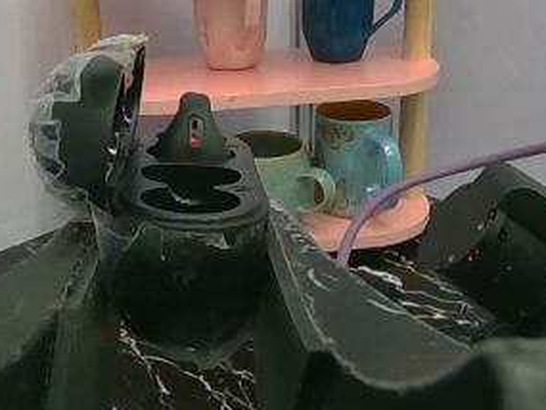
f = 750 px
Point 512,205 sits 0.392 m from the camera.
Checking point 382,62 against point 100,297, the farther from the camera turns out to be point 382,62.
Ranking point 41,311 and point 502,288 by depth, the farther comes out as point 502,288.
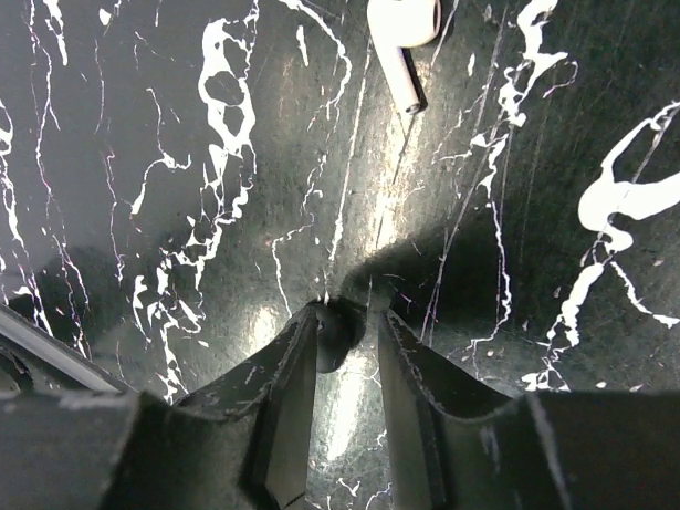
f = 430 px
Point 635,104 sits 0.098 m from the camera.
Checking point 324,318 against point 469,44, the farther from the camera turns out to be point 324,318.
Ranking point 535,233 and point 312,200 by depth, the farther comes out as point 312,200.
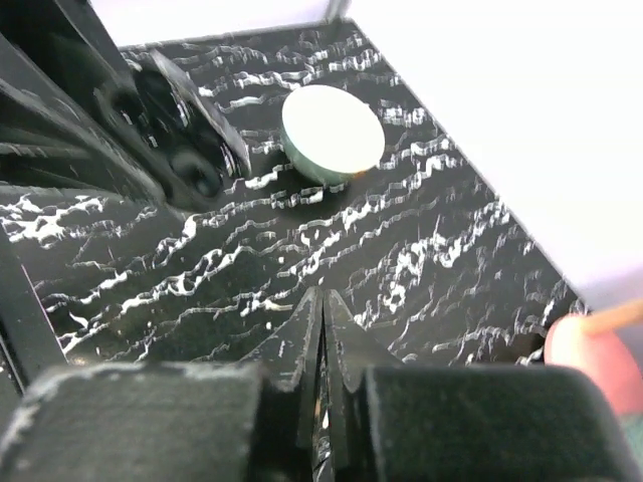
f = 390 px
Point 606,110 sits 0.548 m from the camera.
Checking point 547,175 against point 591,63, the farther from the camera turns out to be point 547,175.
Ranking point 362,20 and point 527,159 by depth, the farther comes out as point 362,20.
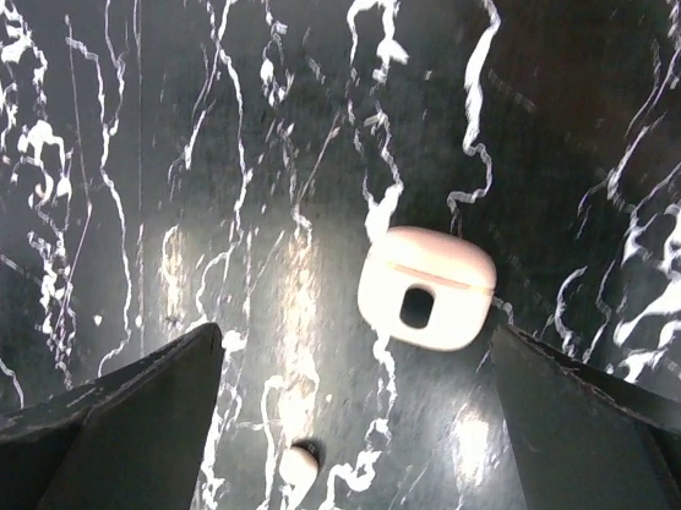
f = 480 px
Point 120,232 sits 0.255 m from the camera.
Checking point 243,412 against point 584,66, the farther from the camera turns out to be point 243,412.
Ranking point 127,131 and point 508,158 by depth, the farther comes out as point 127,131.
